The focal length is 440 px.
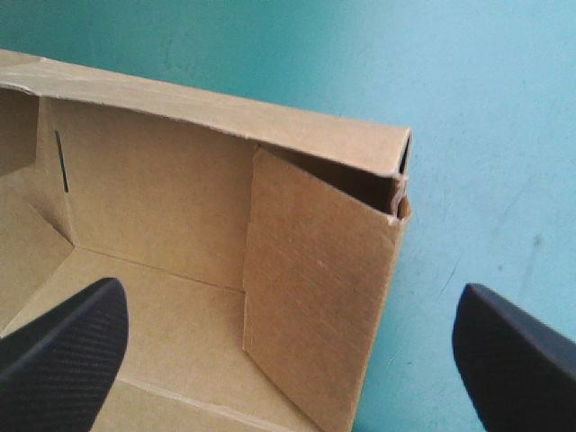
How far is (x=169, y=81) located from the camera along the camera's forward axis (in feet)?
1.492

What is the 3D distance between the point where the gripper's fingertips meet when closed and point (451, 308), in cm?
27.8

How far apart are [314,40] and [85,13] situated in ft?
0.847

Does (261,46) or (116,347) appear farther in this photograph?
(261,46)

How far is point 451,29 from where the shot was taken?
0.426 metres

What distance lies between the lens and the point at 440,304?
362 millimetres

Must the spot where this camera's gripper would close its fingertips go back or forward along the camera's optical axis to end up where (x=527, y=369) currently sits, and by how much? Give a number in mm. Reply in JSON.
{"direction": "back", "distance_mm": 33}

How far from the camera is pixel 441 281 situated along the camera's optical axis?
0.367 meters

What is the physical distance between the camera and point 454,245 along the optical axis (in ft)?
1.223

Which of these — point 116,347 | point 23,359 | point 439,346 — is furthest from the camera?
point 439,346

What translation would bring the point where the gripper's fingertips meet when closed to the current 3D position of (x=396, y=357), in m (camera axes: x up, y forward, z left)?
(-0.098, 0.235, -0.086)

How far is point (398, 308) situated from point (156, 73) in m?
0.328

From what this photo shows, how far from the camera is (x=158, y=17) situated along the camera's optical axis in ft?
1.570

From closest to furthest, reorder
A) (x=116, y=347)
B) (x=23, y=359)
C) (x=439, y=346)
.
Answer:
(x=23, y=359)
(x=116, y=347)
(x=439, y=346)

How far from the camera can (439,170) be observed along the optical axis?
15.41 inches

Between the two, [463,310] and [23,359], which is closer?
[23,359]

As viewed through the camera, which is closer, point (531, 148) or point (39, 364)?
point (39, 364)

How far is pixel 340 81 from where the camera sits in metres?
0.428

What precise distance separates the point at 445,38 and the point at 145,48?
0.302 metres

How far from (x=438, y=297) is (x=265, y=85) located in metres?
0.251

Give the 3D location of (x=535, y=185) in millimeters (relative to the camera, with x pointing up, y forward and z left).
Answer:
(8, 376, -208)

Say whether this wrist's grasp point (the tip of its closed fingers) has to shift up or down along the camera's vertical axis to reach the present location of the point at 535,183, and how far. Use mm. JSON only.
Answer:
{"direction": "up", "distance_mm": 42}

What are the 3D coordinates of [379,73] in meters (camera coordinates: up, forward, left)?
(0.116, 0.424, -0.088)

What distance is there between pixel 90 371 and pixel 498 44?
43.3cm

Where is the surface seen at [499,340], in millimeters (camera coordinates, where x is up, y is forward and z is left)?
(-32, 100, -47)

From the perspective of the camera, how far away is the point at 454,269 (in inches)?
14.48

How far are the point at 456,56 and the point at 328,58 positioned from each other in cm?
12.0
